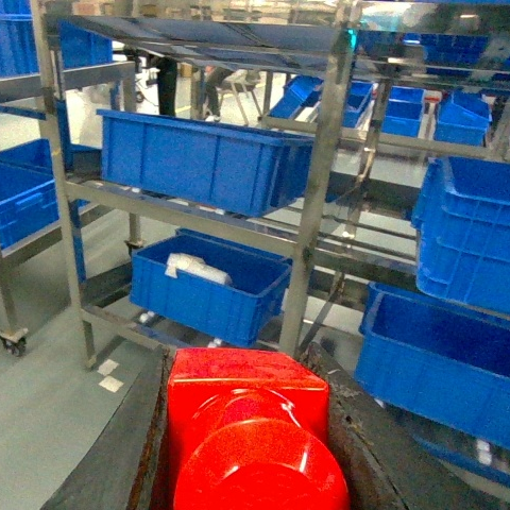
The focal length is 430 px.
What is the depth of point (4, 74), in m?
1.325
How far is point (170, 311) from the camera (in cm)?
129.0
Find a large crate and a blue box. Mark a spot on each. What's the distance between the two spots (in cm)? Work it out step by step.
Large crate: at (247, 170), depth ≈ 91.7 cm
Blue box: at (444, 361), depth ≈ 95.3 cm
Difference in the image plane ≈ 61.4 cm
Depth difference = 95.3 − 91.7 = 3.6 cm
Straight-line distance = √(difference in the image plane² + depth difference²) = √(61.4² + 3.6²) = 61.5 cm
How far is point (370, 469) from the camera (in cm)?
6.6
